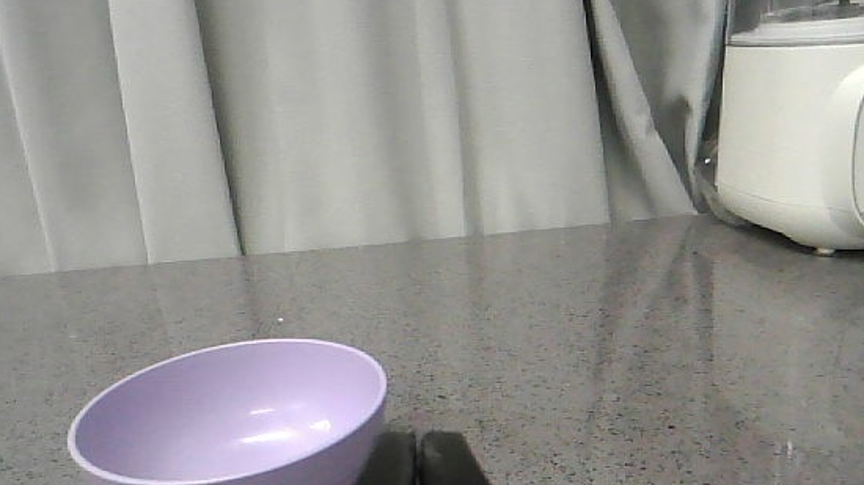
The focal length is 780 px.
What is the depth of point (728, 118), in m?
0.701
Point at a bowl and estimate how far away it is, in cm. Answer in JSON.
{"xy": [233, 437], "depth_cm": 38.7}
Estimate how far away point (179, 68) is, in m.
0.736
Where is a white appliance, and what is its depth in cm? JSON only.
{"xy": [831, 115], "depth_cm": 58.0}
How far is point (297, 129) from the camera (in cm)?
78.3
